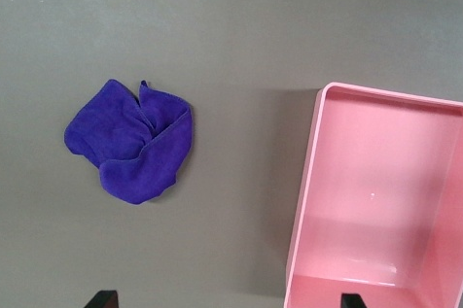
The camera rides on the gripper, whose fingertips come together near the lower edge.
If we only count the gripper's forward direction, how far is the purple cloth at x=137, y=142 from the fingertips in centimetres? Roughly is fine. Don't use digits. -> Thirty-nine centimetres.
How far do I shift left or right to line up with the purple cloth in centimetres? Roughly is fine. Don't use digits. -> Left: sixteen centimetres.
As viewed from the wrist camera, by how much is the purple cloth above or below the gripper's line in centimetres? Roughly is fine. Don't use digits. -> Up: five centimetres.
